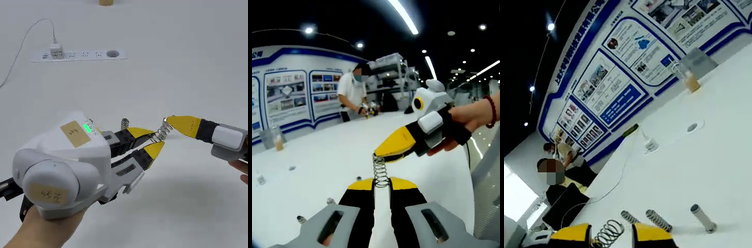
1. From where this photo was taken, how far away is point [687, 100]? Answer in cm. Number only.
75
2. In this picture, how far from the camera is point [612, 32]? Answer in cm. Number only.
205
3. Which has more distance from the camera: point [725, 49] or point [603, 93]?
point [603, 93]
